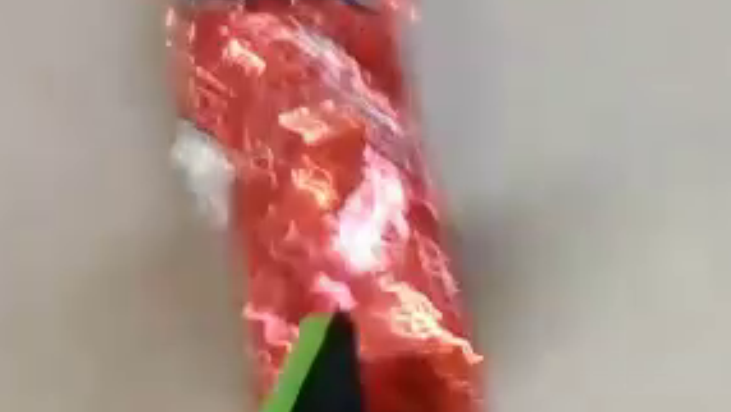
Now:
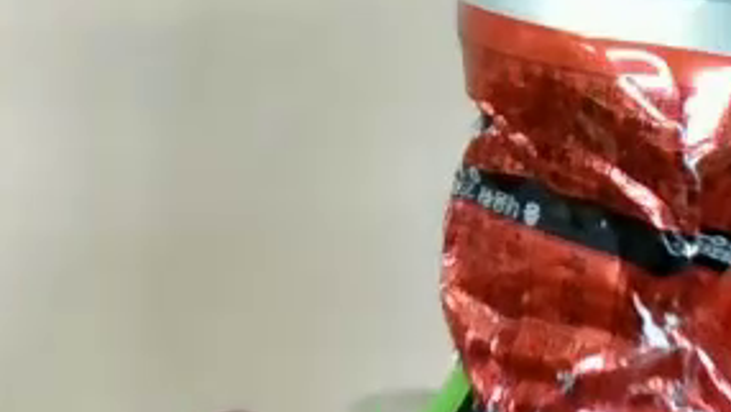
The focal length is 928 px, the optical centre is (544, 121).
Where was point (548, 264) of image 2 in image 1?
moved
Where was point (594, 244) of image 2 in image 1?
moved
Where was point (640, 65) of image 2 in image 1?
moved
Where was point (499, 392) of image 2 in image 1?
moved
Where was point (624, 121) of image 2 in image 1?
moved
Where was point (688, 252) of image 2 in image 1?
moved
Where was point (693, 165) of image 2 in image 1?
moved
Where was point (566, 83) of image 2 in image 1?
moved
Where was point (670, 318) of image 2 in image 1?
moved
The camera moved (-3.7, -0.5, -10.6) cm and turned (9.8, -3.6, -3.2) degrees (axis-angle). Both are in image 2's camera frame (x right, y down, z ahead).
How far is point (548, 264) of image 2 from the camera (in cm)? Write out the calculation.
Match in image 1: it moved, so can't triangulate
Estimated depth ≈ 11.3 cm
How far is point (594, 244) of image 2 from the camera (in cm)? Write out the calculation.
Match in image 1: it moved, so can't triangulate
Estimated depth ≈ 11.2 cm
